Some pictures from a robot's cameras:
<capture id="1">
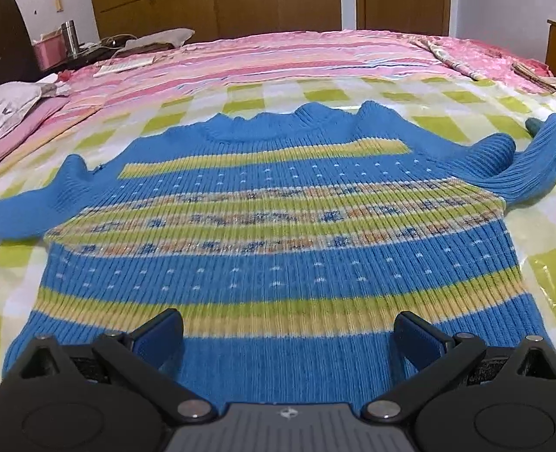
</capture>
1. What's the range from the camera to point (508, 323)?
5.7 inches.
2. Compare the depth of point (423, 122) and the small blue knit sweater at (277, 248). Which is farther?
Point (423, 122).
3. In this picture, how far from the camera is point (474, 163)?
9.7 inches.
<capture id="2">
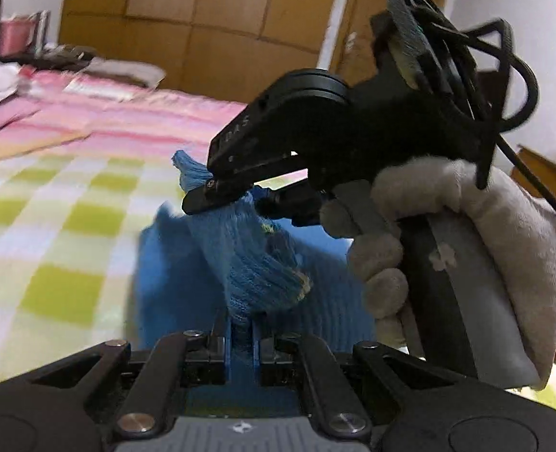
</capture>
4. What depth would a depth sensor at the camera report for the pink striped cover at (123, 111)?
30.6 inches.
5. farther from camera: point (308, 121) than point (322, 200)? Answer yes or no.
No.
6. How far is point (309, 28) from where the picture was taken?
80.8 inches.
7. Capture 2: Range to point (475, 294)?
5.0 inches.
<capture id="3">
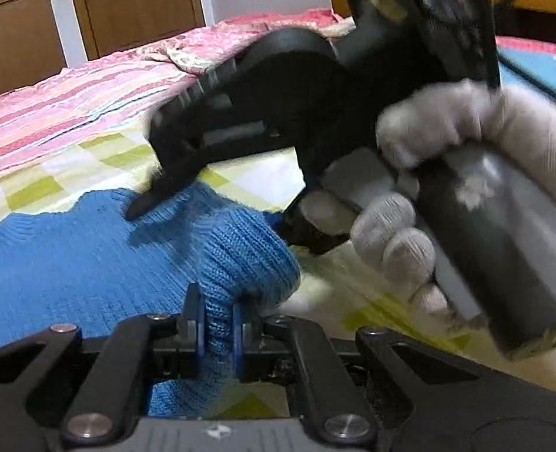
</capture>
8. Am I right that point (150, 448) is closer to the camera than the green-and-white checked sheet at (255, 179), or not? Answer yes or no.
Yes.
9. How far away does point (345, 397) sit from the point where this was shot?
2.8 inches.
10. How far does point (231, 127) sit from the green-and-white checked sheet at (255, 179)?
6.0 inches.
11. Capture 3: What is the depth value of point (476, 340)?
8.2 inches.
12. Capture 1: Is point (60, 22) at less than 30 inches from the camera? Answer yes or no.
No.
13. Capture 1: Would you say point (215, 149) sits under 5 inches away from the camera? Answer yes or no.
No.
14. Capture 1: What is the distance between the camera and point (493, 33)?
70.0 inches.
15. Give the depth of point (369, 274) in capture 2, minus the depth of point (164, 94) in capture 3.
-19.5 inches.
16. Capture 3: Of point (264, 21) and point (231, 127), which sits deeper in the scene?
Point (264, 21).
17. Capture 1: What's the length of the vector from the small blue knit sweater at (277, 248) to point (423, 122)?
10.0 inches.
